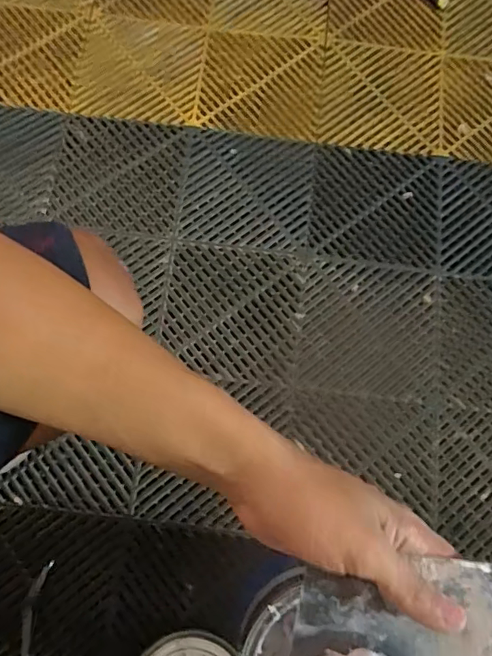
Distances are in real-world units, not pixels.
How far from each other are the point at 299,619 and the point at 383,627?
4.7cm

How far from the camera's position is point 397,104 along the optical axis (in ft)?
2.83

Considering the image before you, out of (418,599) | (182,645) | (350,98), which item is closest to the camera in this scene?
(418,599)

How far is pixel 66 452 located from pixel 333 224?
0.51m

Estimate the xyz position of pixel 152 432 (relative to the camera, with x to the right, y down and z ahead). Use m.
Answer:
(-0.054, 0.060, 0.298)

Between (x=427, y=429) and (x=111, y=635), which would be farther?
(x=427, y=429)

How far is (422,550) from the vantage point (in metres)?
0.30

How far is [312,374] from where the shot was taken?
74.2 cm

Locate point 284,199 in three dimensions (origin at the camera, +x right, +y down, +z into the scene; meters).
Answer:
(0.060, -0.198, 0.800)

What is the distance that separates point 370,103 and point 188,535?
72.4 cm

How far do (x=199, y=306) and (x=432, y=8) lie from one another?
2.179 feet

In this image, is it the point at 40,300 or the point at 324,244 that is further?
the point at 324,244

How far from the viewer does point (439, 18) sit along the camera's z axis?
0.90 metres

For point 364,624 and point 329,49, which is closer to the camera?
point 364,624

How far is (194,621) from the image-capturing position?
0.65m

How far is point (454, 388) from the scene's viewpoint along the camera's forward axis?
2.422ft

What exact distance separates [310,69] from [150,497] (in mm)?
722

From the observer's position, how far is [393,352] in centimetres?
75.6

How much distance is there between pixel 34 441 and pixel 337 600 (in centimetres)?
24.3

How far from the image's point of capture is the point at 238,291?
0.77 m

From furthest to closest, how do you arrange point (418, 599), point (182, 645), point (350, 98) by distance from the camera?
point (350, 98) > point (182, 645) > point (418, 599)

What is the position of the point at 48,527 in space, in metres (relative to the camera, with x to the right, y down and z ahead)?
(-0.260, 0.262, 0.676)

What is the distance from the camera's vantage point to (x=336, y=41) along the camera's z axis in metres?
0.88
